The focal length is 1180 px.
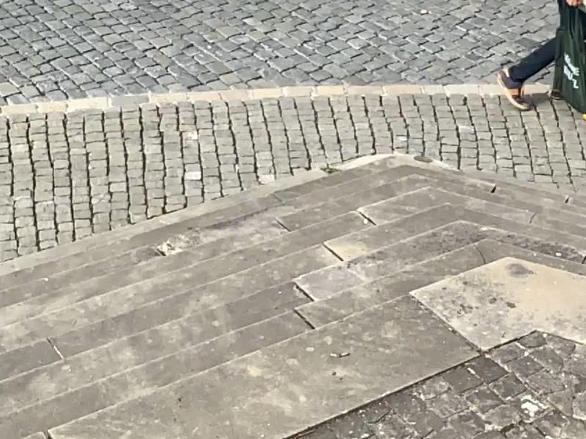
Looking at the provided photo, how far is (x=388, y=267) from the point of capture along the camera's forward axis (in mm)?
4153

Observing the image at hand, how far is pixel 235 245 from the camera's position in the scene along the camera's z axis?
4.99 m

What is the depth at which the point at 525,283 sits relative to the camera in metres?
3.69

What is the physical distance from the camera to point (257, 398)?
3132 millimetres

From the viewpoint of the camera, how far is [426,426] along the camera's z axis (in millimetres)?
3055

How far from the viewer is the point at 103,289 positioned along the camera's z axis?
4.74 m

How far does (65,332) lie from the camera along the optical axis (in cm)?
417

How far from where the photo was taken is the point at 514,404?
3128 millimetres
